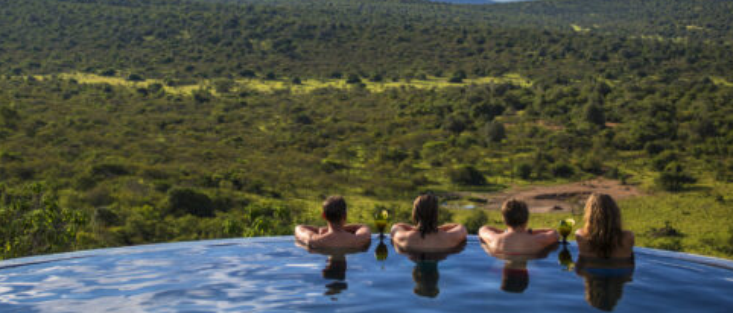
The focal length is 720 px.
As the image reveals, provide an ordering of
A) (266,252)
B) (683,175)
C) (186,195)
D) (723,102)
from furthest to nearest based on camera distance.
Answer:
(723,102), (683,175), (186,195), (266,252)

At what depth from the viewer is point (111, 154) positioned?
1191 inches

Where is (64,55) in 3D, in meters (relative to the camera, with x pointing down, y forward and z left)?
(-11.02, 76.04, 32.87)

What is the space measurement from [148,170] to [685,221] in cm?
1773

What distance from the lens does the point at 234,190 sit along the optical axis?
24247 millimetres

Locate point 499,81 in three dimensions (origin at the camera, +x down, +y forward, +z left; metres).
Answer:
(-6.49, 62.92, -11.38)

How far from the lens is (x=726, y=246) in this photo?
58.0ft

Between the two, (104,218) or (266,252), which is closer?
(266,252)

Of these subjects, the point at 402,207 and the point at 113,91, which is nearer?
the point at 402,207

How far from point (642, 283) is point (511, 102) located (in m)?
40.4

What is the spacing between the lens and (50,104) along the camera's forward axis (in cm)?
4644

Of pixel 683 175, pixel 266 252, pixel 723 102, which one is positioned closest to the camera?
pixel 266 252

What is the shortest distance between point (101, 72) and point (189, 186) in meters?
49.1

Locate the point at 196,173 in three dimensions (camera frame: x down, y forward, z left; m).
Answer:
(0.65, 26.28, 6.28)

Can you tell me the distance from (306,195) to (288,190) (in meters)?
0.74

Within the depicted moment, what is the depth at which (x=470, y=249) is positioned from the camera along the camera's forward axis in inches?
290

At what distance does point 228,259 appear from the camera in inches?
287

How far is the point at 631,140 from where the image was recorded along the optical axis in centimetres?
3337

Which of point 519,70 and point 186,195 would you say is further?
point 519,70

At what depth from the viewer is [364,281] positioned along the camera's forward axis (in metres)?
6.25

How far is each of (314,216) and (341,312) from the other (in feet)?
49.8

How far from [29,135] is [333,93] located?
2784 cm

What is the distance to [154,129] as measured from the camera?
39209mm
